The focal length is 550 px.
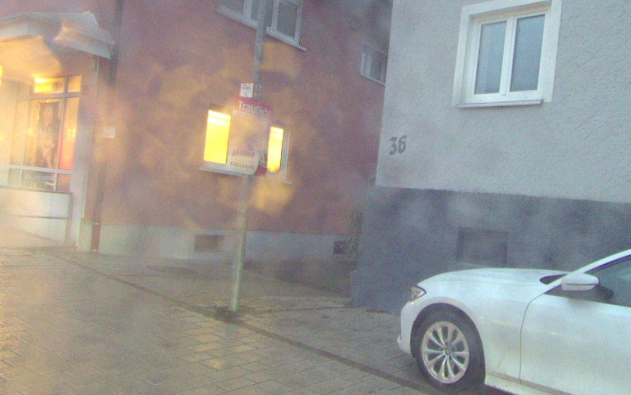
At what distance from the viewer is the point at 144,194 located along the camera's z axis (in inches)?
438

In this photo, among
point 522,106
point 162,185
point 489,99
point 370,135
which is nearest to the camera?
point 522,106

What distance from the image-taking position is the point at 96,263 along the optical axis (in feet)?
32.1

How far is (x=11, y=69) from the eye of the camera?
1234cm

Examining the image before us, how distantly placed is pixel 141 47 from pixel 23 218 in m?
4.04

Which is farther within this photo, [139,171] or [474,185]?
[139,171]

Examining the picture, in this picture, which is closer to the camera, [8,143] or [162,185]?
[162,185]

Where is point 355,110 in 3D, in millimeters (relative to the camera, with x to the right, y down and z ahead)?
(1155, -2318, 15403)

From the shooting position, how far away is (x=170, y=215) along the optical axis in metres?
11.5

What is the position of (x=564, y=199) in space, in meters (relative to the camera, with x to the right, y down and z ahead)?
(2.73, 0.02, 5.75)

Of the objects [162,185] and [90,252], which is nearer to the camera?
[90,252]

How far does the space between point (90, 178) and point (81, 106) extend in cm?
123

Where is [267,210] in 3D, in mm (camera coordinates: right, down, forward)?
(-1071, 300, 13324)

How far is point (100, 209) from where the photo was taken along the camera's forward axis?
10.4 metres

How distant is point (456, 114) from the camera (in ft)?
22.9

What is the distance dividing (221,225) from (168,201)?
1.33 m

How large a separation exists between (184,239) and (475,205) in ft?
22.9

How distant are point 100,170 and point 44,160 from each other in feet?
6.19

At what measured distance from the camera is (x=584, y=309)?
3457mm

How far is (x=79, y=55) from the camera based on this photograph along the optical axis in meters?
10.7

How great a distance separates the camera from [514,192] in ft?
20.5

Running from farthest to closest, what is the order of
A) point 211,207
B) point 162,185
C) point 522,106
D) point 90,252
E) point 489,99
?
1. point 211,207
2. point 162,185
3. point 90,252
4. point 489,99
5. point 522,106

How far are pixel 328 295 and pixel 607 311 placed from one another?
21.1 ft
